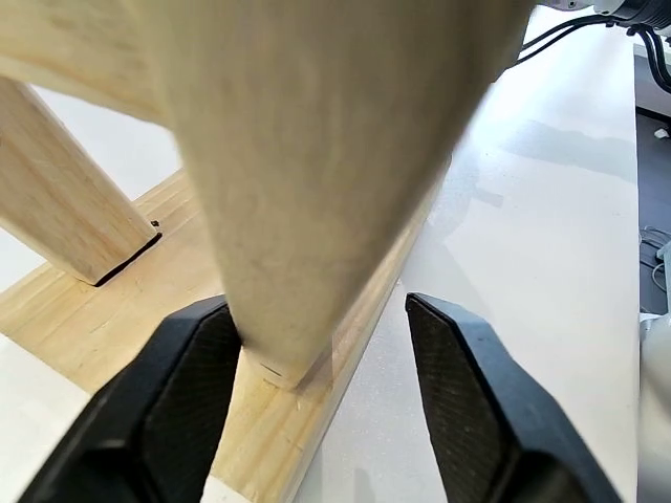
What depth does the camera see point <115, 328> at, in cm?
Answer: approx. 14.6 cm
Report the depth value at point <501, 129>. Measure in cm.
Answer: approx. 33.3 cm
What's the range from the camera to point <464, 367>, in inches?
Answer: approx. 2.5 in
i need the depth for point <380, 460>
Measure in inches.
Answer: approx. 5.4 in
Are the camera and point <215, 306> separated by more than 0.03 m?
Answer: yes
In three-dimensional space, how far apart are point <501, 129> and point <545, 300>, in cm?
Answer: approx. 21.6 cm
